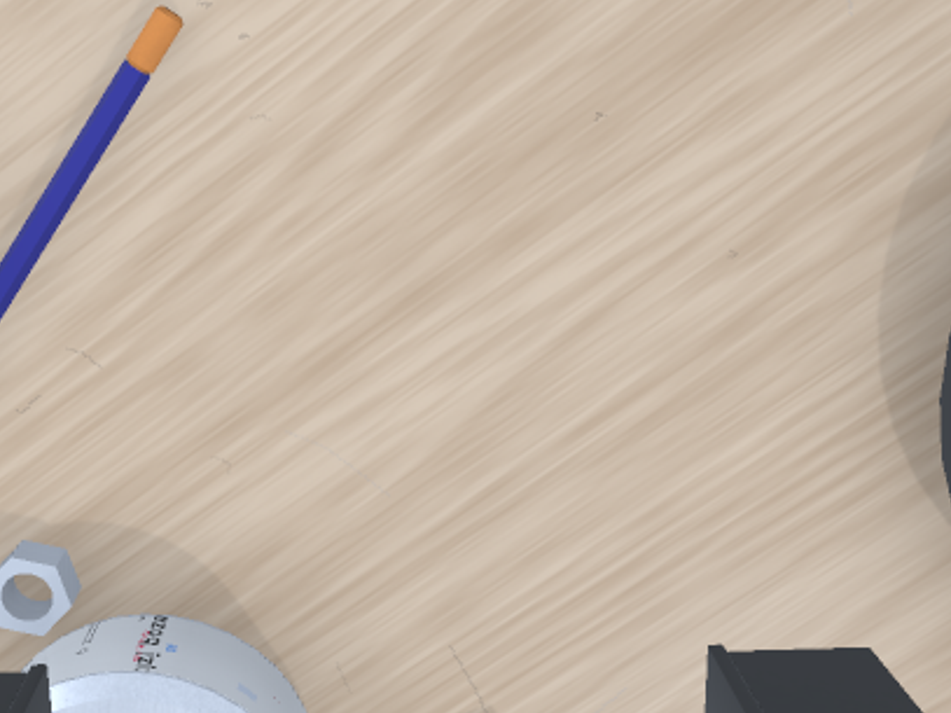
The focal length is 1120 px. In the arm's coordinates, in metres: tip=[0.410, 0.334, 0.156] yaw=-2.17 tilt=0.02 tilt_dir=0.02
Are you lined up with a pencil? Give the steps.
Pencil: pixel (24, 253)
Going straight down, the gripper lands at: (374, 303)
Error right in the picture ≈ -0.081 m
Error up in the picture ≈ 0.016 m
Picture right, in the arm's axes = (cos(yaw), sin(yaw)) = (cos(-2.17), sin(-2.17)) = (-0.564, -0.826)
Picture up, in the arm's axes = (-sin(yaw), cos(yaw)) = (0.826, -0.564)
Move = error right × picture right + error up × picture up = -0.081 × (-0.564, -0.826) + 0.016 × (0.826, -0.564) = (0.059, 0.058) m
Target = tip + move = (0.410, 0.334) + (0.059, 0.058) = (0.469, 0.392) m
Distance to move = √(0.059² + 0.058²) = 0.083 m
Lined up (within 0.02 m)? 0.083 ≥ 0.02, so no
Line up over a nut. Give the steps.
Nut: pixel (22, 606)
Going straight down, the gripper lands at: (374, 303)
Error right in the picture ≈ -0.091 m
Error up in the picture ≈ -0.074 m
Picture right, in the arm's axes = (cos(yaw), sin(yaw)) = (cos(-2.17), sin(-2.17)) = (-0.564, -0.826)
Picture up, in the arm's axes = (-sin(yaw), cos(yaw)) = (0.826, -0.564)
Move = error right × picture right + error up × picture up = -0.091 × (-0.564, -0.826) + (-0.074) × (0.826, -0.564) = (-0.010, 0.117) m
Target = tip + move = (0.410, 0.334) + (-0.010, 0.117) = (0.400, 0.451) m
Distance to move = √((-0.010)² + 0.117²) = 0.117 m
Lined up already (within 0.02 m)? 0.117 ≥ 0.02, so no
